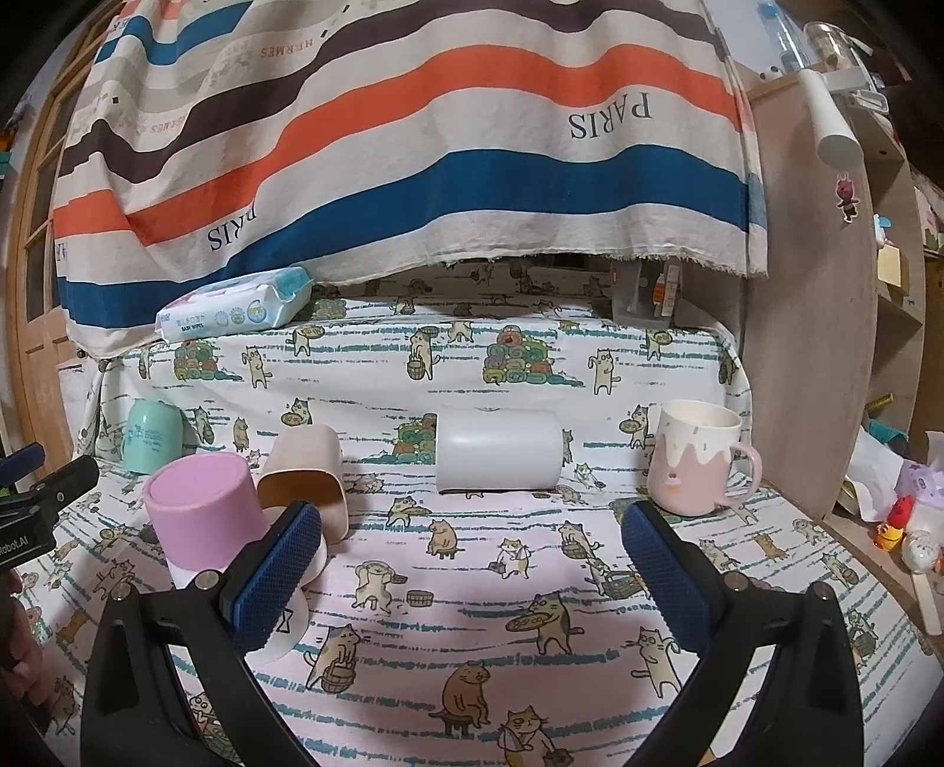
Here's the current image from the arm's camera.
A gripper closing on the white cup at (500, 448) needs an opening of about 7 centimetres.
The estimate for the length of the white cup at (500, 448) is 11 centimetres.
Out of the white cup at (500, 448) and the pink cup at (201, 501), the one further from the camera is the white cup.
